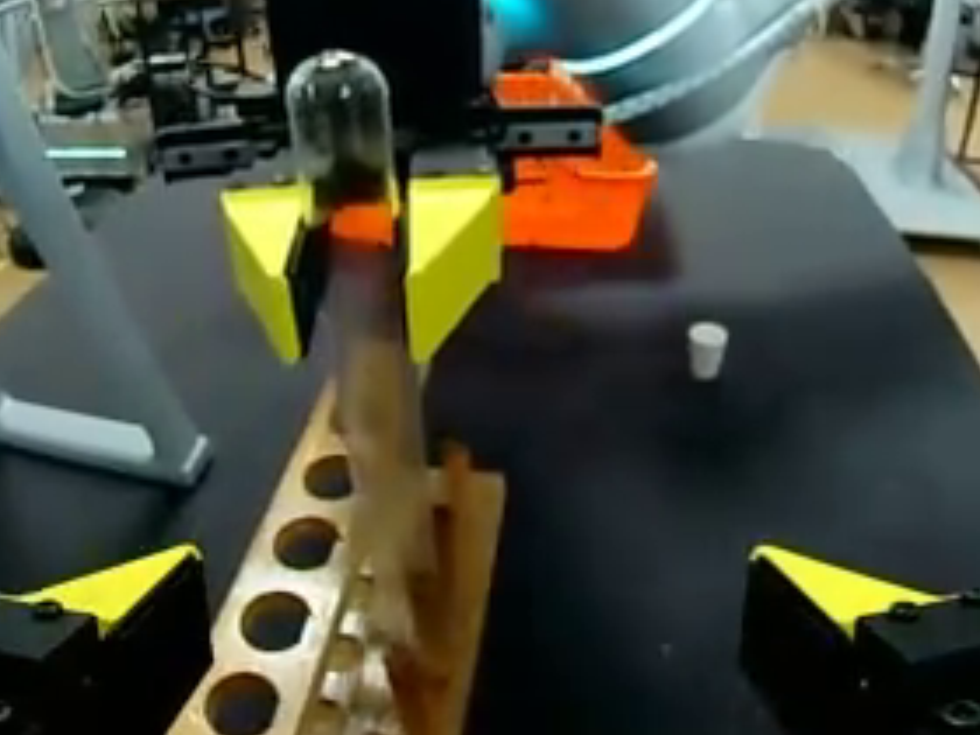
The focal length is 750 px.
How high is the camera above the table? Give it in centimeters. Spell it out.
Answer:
Twenty-seven centimetres
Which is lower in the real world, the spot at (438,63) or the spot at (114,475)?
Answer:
The spot at (114,475)
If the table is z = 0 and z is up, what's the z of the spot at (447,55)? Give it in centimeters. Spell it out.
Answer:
Twenty-one centimetres
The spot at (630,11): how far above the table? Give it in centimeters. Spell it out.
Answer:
Twenty centimetres
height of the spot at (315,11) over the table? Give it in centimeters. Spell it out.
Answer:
Twenty-three centimetres
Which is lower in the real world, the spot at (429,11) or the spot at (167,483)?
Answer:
The spot at (167,483)
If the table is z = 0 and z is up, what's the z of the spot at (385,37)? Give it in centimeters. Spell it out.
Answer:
Twenty-two centimetres
